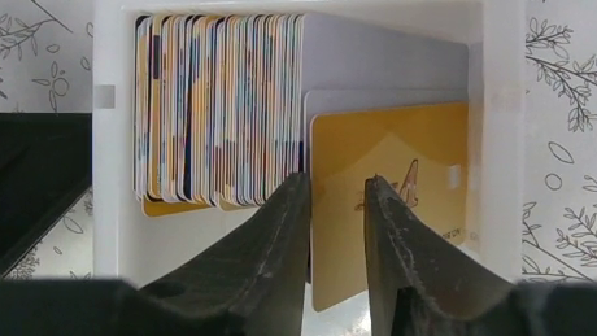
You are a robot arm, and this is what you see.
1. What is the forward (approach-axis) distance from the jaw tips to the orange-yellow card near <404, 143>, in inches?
0.5 inches
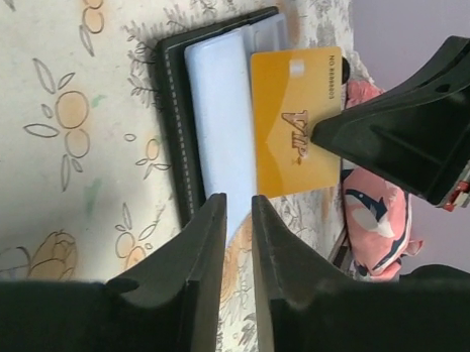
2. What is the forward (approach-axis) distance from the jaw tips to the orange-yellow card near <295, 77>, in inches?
4.1 inches
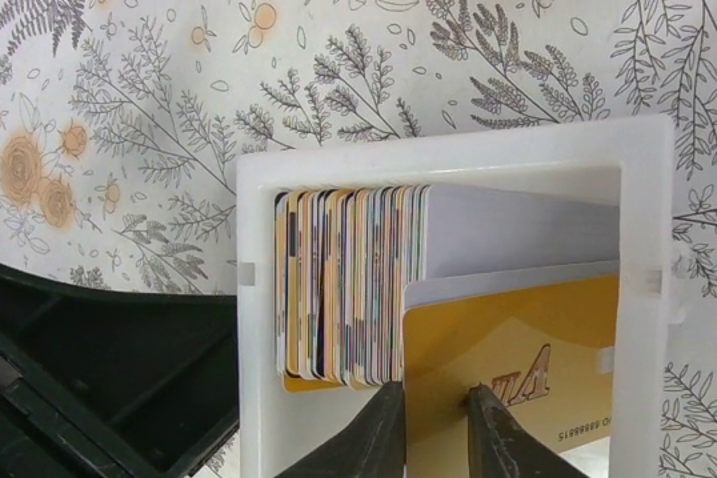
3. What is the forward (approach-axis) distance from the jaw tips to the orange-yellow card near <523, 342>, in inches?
0.5 inches
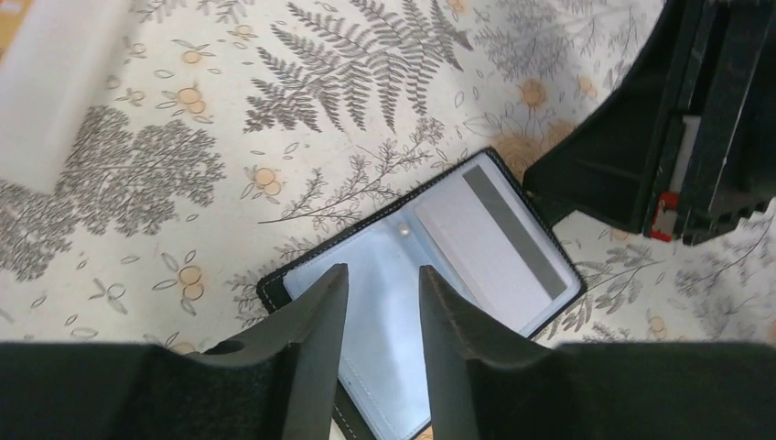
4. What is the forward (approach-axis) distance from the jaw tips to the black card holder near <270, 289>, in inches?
0.6 inches
